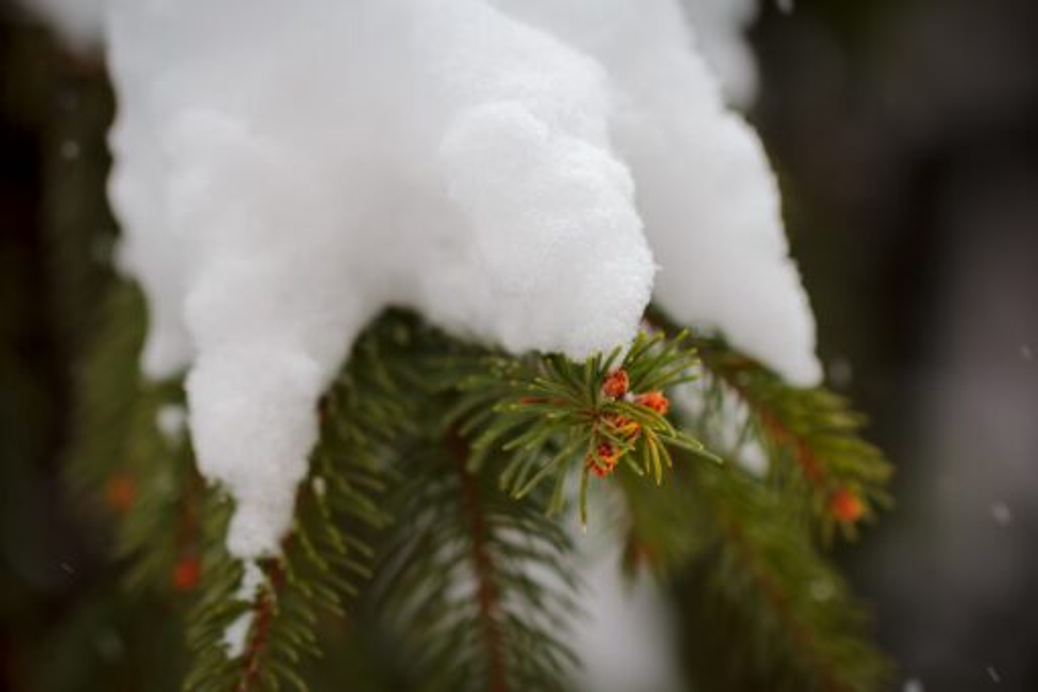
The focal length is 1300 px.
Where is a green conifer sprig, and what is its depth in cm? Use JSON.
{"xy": [574, 416], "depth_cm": 23.7}
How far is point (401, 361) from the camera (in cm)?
30.3
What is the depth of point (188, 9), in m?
0.32
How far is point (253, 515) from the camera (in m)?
0.28
